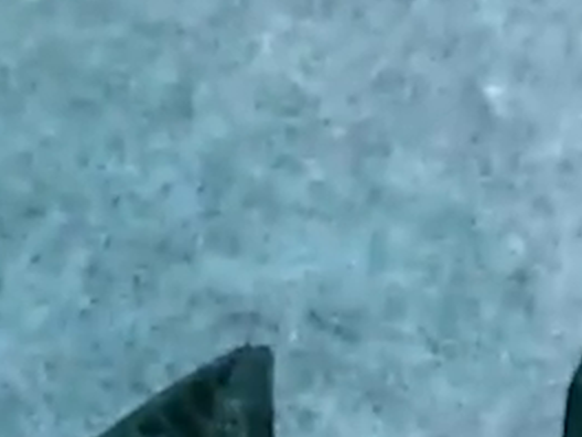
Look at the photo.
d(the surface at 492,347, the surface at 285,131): 0.039 meters
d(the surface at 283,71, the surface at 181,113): 0.014 meters
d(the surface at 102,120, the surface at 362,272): 0.039 meters
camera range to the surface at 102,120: 0.130 meters
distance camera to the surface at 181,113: 0.129 meters
